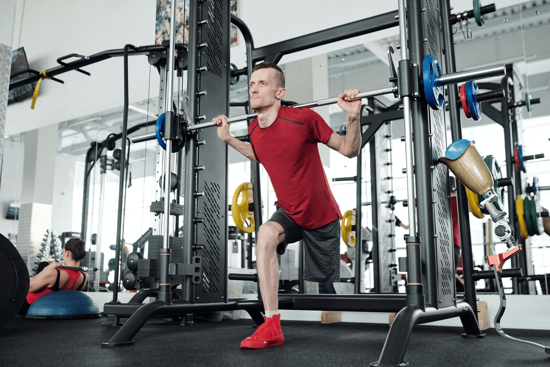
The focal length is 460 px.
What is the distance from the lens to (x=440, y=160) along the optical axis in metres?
1.95

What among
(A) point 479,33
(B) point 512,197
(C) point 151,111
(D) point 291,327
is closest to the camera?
(D) point 291,327

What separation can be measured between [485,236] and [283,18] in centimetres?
284

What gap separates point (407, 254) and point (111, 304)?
159cm

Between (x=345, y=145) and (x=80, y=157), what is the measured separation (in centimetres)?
498

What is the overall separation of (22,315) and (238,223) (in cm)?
204

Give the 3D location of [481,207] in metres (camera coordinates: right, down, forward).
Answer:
(0.80, 0.09, 1.77)

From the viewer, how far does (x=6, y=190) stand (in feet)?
20.5

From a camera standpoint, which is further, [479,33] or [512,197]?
[479,33]

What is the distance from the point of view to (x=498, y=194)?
2.50 m

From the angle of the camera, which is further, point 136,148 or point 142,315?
point 136,148

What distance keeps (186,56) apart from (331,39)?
1.06 m

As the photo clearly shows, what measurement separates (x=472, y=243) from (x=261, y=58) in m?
2.80

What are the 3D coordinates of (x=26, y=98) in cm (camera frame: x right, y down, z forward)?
(-361, -123, 660)

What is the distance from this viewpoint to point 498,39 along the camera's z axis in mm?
4172

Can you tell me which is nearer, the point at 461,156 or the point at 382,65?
the point at 461,156

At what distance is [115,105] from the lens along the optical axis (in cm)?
560

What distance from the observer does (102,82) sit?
18.5ft

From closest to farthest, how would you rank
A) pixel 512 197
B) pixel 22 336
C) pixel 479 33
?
pixel 22 336, pixel 512 197, pixel 479 33

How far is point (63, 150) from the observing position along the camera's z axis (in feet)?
20.3

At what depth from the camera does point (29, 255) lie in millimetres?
6117

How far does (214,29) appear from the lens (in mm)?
2773

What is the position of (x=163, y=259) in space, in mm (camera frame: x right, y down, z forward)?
(-524, 357, 2148)
